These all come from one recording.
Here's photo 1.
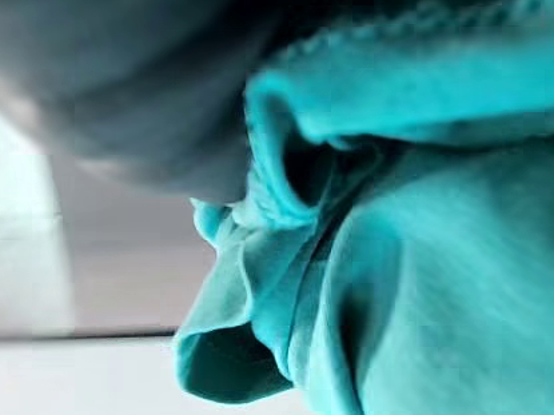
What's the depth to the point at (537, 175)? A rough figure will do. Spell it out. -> Six centimetres
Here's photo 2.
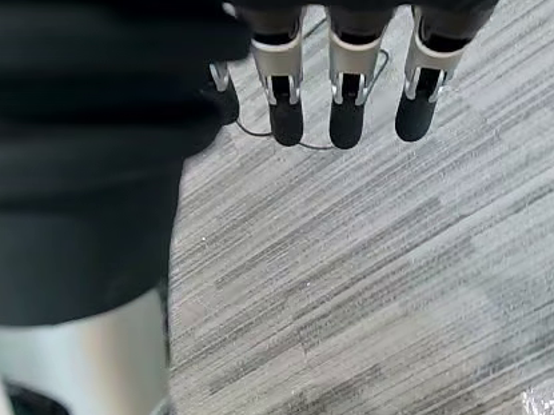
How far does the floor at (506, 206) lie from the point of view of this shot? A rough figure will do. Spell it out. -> Sixty-six centimetres
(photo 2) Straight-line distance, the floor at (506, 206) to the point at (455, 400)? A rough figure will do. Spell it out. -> Thirty-three centimetres
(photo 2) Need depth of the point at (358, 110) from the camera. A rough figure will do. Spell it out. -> Seventeen centimetres
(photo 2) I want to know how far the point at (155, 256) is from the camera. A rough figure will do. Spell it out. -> Seven centimetres
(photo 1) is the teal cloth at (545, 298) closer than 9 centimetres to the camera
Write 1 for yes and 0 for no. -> 1
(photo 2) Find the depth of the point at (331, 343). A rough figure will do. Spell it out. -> Seventy-one centimetres
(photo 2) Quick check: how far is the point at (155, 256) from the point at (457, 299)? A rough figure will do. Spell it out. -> Sixty-seven centimetres
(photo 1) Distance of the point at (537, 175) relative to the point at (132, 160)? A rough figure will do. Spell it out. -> Seven centimetres
